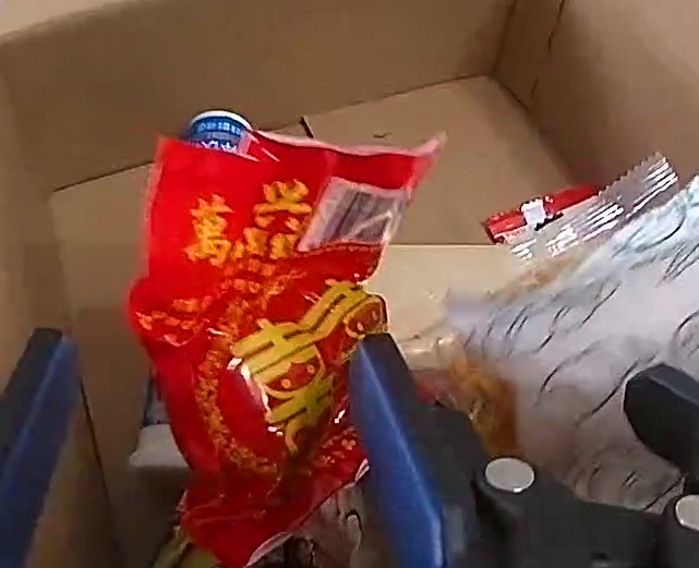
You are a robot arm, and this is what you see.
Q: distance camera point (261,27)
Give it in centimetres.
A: 24.5 centimetres.
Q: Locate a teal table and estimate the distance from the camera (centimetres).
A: I can't see the teal table here.
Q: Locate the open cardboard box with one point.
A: (275,1)
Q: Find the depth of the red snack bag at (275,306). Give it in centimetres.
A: 14.2 centimetres.
